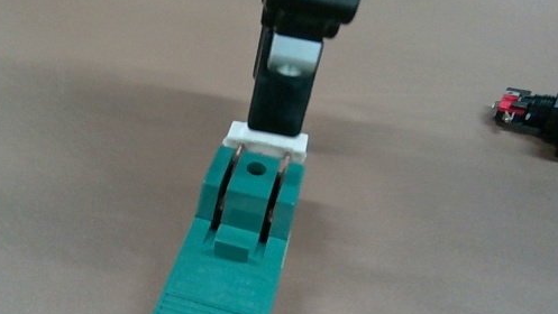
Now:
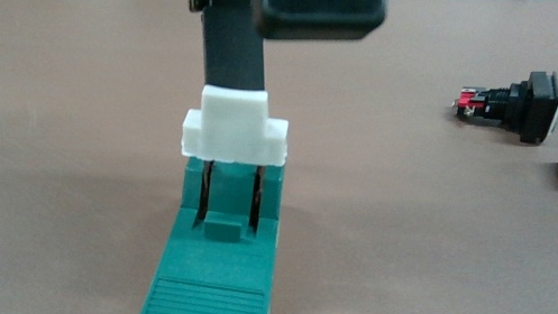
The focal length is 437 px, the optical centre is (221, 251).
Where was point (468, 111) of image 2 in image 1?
[507, 117]
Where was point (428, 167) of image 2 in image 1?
[451, 178]
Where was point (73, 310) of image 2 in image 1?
[87, 301]
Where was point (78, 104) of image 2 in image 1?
[106, 70]
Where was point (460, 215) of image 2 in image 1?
[473, 238]
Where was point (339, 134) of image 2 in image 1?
[367, 129]
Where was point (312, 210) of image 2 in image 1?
[326, 217]
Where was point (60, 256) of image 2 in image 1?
[78, 243]
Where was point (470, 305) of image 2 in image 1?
out of view
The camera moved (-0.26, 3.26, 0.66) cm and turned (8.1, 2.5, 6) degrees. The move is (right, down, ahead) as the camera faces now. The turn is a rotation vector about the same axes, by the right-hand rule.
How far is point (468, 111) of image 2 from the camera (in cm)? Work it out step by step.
Match in image 1: (507, 117)
Lens distortion: small
Corrected for the turn = (507, 117) rotated by (-8.1, -2.5, -6) degrees = (460, 159)
Disparity in y = 159 - 111 = 48 px
Pixels from centre = 159 - 251 = -92 px
Depth = (focal length * move down - pixels from centre * move ahead) / disparity = (437 * 3.26 - (-92) * 0.66) / 48 = (1424.62 - (-60.72)) / 48 = 1485.34 / 48 = 30.9 cm
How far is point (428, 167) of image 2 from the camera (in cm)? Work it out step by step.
Match in image 1: (451, 178)
Lens distortion: small
Corrected for the turn = (451, 178) rotated by (-8.1, -2.5, -6) degrees = (418, 220)
Disparity in y = 220 - 167 = 53 px
Pixels from centre = 220 - 251 = -31 px
Depth = (focal length * move down - pixels from centre * move ahead) / disparity = (437 * 3.26 - (-31) * 0.66) / 53 = (1424.62 - (-20.46)) / 53 = 1445.08 / 53 = 27.3 cm
